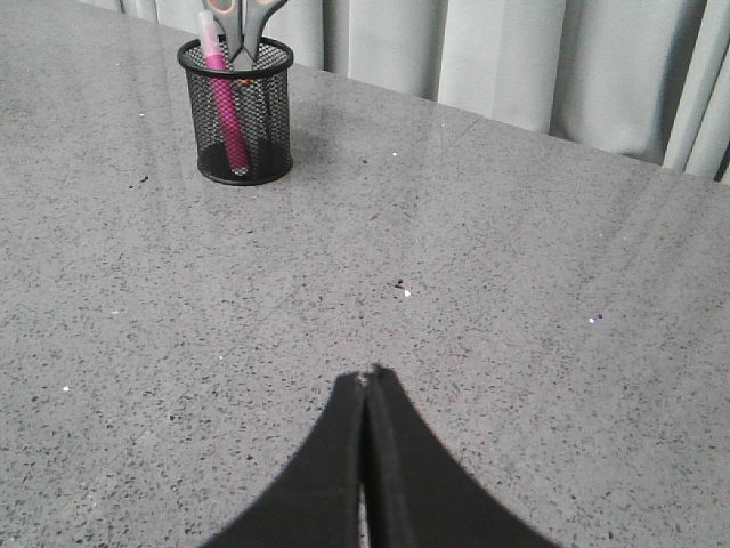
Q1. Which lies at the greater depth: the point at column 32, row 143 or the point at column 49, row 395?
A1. point at column 32, row 143

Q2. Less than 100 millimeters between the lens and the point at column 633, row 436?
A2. no

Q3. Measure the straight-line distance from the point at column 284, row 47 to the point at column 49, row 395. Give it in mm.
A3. 314

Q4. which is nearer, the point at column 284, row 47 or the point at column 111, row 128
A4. point at column 284, row 47

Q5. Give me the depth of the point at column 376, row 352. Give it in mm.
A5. 336

